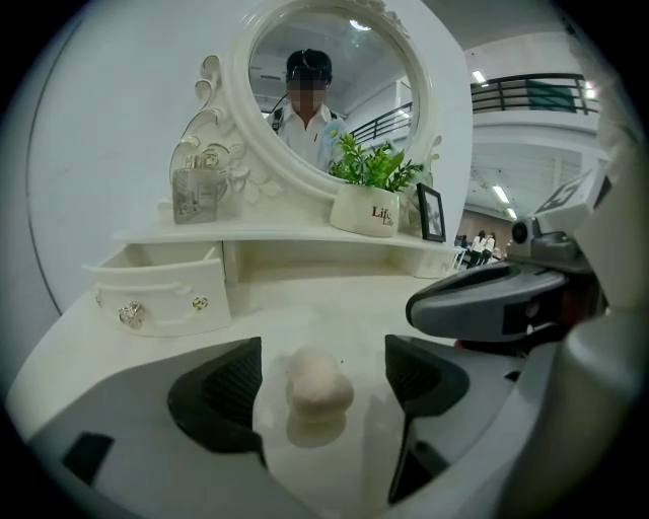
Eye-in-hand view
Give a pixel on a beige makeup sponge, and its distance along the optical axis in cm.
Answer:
[318, 383], 10.4 cm
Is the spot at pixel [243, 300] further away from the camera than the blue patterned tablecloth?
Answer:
not visible
